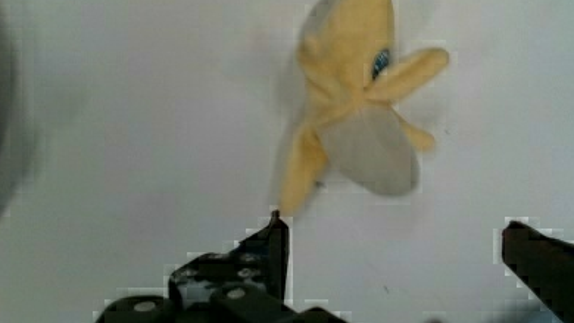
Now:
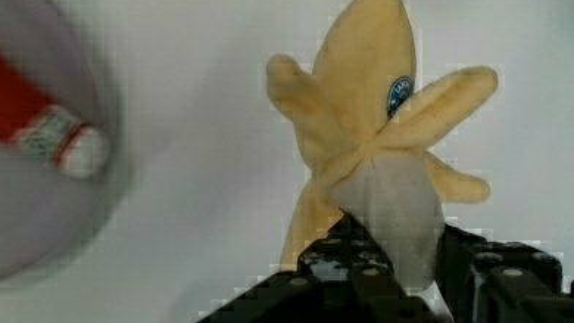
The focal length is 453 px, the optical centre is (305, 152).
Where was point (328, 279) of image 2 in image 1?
on the gripper
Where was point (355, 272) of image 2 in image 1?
on the gripper
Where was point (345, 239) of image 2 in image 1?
on the gripper
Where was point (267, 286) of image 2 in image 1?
on the gripper
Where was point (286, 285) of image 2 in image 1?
on the gripper
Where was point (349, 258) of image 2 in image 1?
on the gripper
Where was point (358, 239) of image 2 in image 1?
on the gripper
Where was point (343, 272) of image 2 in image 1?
on the gripper
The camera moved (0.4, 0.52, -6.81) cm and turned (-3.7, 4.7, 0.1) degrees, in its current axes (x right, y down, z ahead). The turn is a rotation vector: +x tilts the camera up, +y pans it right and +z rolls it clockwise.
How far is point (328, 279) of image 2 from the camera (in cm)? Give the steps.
Match in image 1: it moves with the camera, so can't triangulate
Estimated depth ≈ 11.2 cm
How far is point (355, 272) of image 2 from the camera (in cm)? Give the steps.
Match in image 1: it moves with the camera, so can't triangulate
Estimated depth ≈ 11.4 cm
